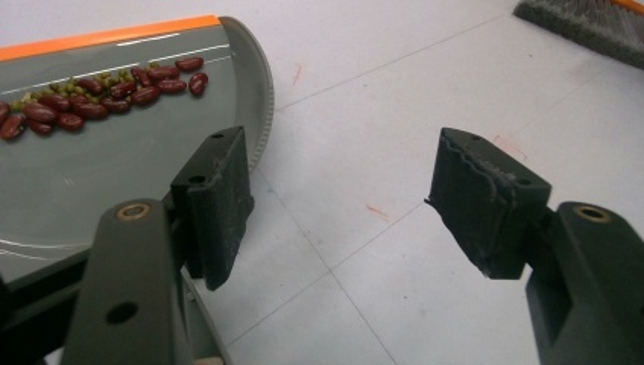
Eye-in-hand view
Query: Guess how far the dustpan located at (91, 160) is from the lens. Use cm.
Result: 15.5 centimeters or so.
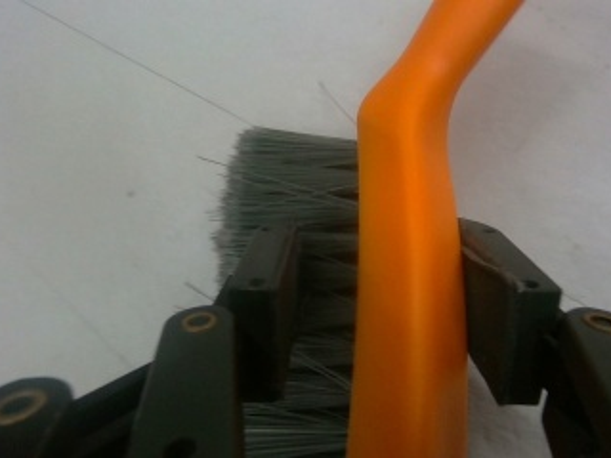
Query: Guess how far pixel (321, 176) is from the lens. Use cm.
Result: 13.1 centimeters or so.
